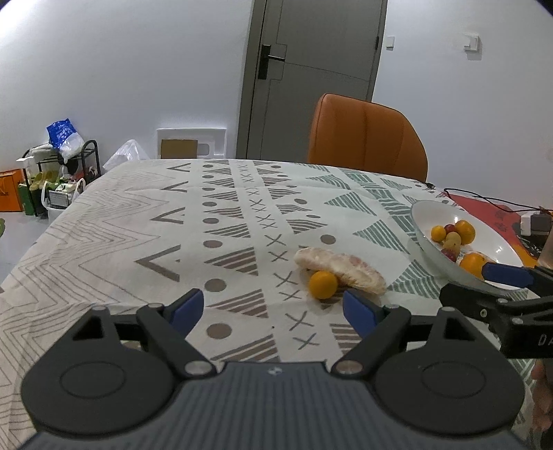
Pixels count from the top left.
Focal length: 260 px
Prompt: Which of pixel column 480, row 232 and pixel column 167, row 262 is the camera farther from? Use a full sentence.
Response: Between pixel column 480, row 232 and pixel column 167, row 262, the one lying at greater depth is pixel column 480, row 232.

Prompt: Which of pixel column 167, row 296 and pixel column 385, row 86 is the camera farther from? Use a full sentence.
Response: Between pixel column 167, row 296 and pixel column 385, row 86, the one lying at greater depth is pixel column 385, row 86.

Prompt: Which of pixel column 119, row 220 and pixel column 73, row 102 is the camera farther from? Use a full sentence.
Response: Between pixel column 119, row 220 and pixel column 73, row 102, the one lying at greater depth is pixel column 73, row 102.

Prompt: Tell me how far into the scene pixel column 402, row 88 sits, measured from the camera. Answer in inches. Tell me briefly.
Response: The depth of pixel column 402, row 88 is 48.0 inches.

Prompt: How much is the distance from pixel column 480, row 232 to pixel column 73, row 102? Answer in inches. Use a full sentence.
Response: Measured point to point, pixel column 480, row 232 and pixel column 73, row 102 are 82.3 inches apart.

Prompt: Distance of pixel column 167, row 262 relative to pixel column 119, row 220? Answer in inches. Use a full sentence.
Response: The distance of pixel column 119, row 220 from pixel column 167, row 262 is about 4.3 inches.

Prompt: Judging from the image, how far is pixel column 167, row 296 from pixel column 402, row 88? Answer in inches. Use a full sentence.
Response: A straight line from pixel column 167, row 296 to pixel column 402, row 88 would be 63.2 inches long.

